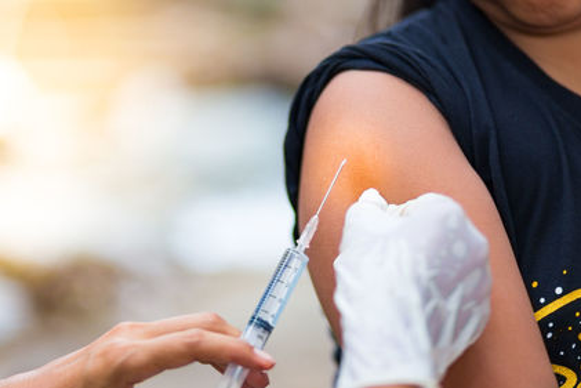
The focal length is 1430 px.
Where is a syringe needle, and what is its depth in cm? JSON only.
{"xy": [315, 218], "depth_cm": 70.1}
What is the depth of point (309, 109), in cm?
80.3
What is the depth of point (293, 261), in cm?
69.7
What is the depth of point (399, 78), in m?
0.761
